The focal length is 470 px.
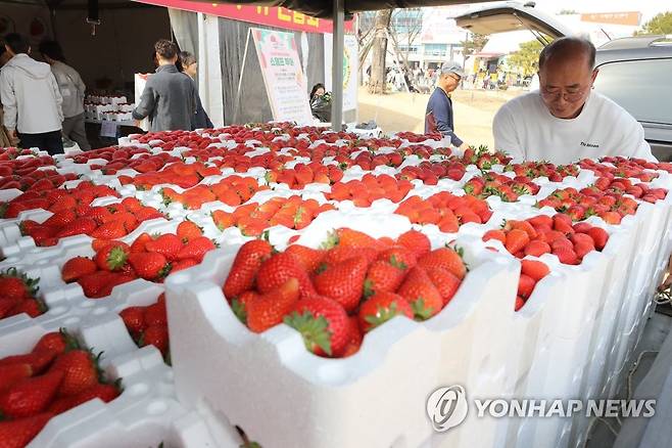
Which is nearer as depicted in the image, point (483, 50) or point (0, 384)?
point (0, 384)

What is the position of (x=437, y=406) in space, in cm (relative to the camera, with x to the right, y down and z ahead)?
(17, 30, 78)

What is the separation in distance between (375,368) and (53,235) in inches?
52.3

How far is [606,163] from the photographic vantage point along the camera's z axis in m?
2.76

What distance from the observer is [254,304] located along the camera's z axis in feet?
2.34

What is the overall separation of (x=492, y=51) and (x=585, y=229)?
33.6 metres

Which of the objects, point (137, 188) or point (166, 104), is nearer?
point (137, 188)

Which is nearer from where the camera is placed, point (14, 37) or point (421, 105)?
point (14, 37)

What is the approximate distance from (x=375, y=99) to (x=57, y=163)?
73.6 feet

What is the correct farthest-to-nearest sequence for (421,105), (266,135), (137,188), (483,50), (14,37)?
(483,50)
(421,105)
(14,37)
(266,135)
(137,188)

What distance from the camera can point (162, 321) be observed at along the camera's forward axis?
1.02 meters

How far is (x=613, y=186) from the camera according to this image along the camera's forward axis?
2.18 m

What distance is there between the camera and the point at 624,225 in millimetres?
1643

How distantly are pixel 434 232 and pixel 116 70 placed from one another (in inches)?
434

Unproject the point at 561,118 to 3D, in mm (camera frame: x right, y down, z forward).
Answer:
(1504, -706, 3146)

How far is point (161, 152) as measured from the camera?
9.07 ft

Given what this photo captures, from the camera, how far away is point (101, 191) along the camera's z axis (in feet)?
6.07

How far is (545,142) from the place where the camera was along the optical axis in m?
3.23

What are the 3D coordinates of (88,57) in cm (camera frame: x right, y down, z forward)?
(-554, -371, 1054)

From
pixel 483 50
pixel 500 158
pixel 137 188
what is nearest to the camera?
pixel 137 188

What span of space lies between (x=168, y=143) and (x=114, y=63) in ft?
29.3

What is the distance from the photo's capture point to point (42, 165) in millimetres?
2441

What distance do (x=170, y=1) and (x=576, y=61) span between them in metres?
5.12
